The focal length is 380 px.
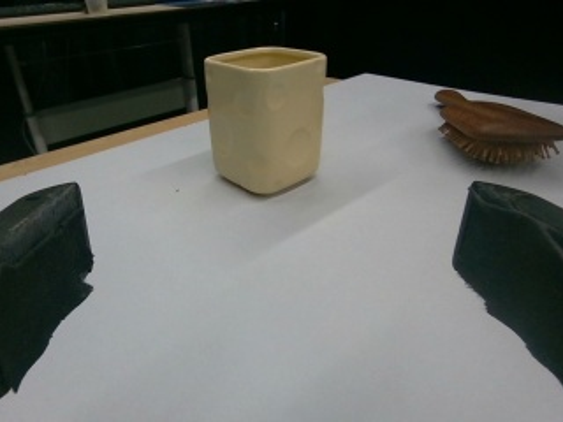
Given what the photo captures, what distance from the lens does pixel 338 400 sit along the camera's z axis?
182 millimetres

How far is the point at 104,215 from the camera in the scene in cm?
31.2

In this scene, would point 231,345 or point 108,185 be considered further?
point 108,185

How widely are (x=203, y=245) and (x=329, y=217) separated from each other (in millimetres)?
105

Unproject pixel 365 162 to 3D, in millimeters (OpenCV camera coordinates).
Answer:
(85, -50, 405)

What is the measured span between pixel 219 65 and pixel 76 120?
1556 mm

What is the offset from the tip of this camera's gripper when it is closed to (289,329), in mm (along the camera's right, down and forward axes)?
(9, 71, 108)

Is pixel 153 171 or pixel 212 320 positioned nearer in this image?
pixel 212 320

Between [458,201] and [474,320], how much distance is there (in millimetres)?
140

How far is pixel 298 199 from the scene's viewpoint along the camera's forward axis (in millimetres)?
339

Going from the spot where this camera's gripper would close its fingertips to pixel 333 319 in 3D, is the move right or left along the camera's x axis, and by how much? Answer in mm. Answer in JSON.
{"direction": "right", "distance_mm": 35}

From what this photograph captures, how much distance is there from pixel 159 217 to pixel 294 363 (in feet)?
0.571

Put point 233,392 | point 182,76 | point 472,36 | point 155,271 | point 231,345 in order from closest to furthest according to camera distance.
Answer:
point 233,392 < point 231,345 < point 155,271 < point 472,36 < point 182,76

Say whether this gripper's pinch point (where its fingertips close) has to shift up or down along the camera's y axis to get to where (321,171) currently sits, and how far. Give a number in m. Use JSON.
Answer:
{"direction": "up", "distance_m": 0.035}

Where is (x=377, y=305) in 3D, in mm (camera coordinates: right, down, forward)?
(57, 56, 234)

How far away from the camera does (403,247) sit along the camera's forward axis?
28.4 cm

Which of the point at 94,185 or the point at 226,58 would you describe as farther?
the point at 94,185

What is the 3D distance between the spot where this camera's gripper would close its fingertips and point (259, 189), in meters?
0.222

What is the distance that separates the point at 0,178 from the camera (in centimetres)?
40.1

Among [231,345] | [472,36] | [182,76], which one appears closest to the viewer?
[231,345]

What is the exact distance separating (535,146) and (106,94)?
5.954 feet

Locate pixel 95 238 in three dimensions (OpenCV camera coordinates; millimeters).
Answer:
(-144, 21, 284)

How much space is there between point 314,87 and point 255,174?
8.5 cm

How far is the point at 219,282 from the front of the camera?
248 mm

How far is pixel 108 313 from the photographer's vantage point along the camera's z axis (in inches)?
8.67

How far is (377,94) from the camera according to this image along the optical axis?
616 mm

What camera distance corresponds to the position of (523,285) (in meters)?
0.081
